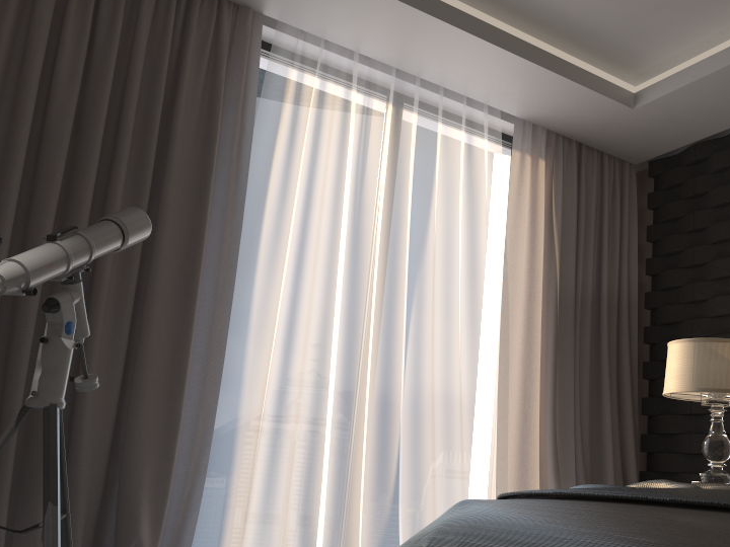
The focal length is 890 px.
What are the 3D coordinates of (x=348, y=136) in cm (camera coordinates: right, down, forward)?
(-7, -63, 412)

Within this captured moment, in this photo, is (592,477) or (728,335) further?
(592,477)

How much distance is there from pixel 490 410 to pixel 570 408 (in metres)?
0.47

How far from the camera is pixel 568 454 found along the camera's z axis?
4516mm

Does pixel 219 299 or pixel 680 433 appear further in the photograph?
pixel 680 433

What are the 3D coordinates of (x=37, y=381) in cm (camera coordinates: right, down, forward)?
(-91, 30, 271)

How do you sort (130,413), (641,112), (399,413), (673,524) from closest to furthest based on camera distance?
(673,524) → (130,413) → (399,413) → (641,112)

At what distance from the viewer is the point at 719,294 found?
14.5 feet

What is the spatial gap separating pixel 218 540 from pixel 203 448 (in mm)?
380

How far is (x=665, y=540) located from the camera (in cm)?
160

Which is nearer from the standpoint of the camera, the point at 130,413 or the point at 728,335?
the point at 130,413

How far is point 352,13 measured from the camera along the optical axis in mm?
3850

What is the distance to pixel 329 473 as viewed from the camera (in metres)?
3.97

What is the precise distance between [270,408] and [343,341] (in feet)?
1.46

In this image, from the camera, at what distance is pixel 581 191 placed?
491 centimetres

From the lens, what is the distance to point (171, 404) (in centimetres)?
343

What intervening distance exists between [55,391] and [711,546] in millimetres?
1904

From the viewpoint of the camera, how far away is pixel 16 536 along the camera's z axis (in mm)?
3170

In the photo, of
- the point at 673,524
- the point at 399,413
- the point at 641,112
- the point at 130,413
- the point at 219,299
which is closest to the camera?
the point at 673,524

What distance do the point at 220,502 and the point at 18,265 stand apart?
1.46m

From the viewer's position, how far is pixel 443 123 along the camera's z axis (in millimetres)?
4520

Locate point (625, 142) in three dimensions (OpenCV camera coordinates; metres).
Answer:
(1.46, -0.74, 4.87)

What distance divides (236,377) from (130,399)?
1.61ft
